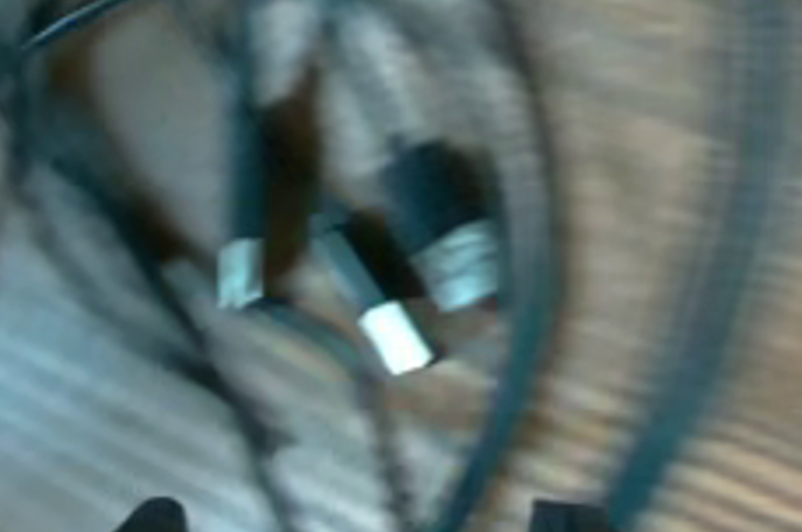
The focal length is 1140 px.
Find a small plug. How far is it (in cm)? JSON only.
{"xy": [436, 208], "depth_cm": 20.0}
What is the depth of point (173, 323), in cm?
23.5
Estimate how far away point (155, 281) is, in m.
0.237
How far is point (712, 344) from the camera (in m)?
0.187
